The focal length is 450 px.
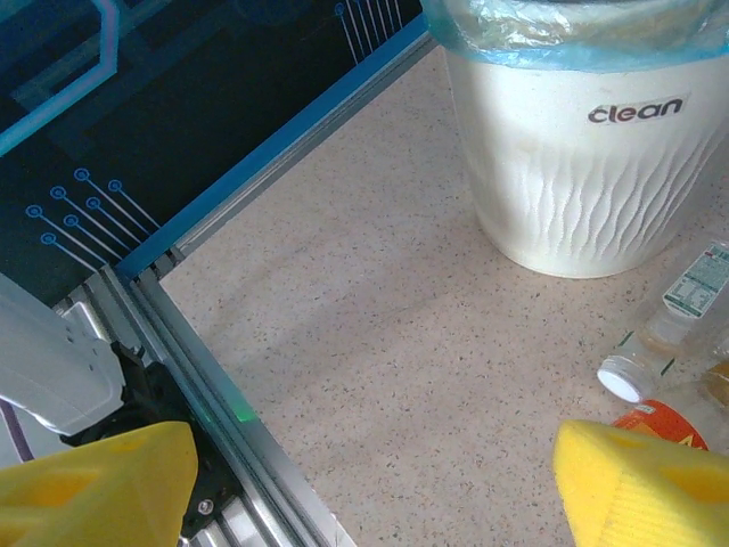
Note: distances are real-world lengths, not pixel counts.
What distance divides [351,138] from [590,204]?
0.40m

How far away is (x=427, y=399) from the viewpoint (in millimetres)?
437

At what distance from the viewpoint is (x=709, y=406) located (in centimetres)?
35.4

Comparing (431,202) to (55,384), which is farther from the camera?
(431,202)

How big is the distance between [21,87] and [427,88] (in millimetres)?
513

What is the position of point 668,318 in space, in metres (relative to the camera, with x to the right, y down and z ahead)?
(0.251, 0.034, 0.367)

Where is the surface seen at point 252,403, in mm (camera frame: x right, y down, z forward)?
(-124, 137, 483)

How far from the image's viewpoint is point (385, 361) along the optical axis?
18.43 inches

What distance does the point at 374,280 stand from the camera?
1.714 feet

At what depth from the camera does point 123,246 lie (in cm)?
66.7

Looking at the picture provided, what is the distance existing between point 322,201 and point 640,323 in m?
0.40

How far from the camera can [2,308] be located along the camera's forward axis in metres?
0.27

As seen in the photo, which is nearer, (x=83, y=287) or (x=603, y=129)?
(x=603, y=129)

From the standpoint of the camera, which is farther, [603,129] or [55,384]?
[55,384]

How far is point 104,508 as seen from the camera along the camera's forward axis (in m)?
0.06

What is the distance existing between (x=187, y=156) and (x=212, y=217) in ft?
0.31

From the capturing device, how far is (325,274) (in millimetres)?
546
